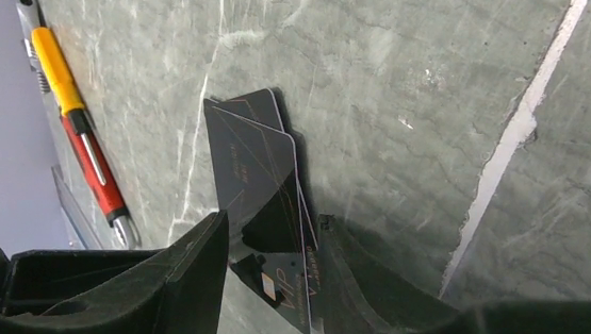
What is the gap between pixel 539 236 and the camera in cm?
9.5

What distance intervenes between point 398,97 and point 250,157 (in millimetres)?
76

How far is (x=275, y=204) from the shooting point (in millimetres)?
171

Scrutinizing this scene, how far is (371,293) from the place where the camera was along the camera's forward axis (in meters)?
0.082

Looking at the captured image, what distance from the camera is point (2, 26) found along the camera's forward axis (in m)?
0.500

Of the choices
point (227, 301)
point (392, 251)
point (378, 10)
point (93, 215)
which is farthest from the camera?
point (93, 215)

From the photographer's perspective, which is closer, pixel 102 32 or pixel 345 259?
pixel 345 259

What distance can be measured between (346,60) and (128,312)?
82mm

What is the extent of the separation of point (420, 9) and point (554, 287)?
0.213 feet

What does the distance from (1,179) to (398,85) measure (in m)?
0.641

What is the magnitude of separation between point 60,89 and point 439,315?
0.373 metres

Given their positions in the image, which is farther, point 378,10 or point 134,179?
point 134,179

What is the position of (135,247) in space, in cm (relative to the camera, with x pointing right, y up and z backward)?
(-13.3, -6.7, -38.4)

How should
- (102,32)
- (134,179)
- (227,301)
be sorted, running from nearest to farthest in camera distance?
1. (227,301)
2. (102,32)
3. (134,179)

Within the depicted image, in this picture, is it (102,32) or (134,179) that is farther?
(134,179)

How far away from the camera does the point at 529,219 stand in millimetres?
95

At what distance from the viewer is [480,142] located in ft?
0.322

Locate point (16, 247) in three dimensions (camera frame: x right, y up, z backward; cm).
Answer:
(-41.1, -11.8, -67.1)

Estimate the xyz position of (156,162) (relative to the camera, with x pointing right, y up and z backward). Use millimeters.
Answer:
(-84, 3, -276)

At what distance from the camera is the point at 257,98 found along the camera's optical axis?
6.18 inches

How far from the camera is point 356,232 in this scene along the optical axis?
143 mm

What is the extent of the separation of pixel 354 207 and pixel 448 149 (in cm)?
4.2

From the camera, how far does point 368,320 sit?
0.214 ft
